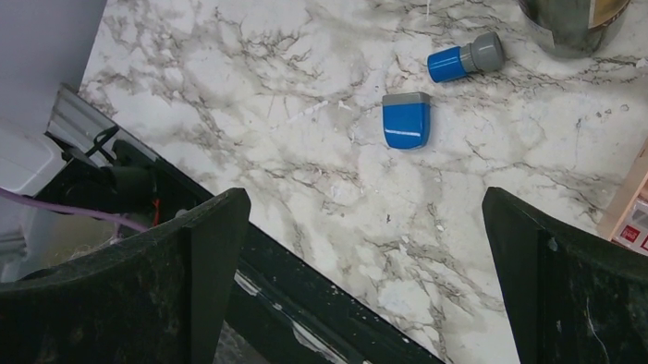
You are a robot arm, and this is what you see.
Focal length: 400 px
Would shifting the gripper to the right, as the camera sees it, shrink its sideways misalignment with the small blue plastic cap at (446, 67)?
Yes.
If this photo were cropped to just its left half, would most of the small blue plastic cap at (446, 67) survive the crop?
No.
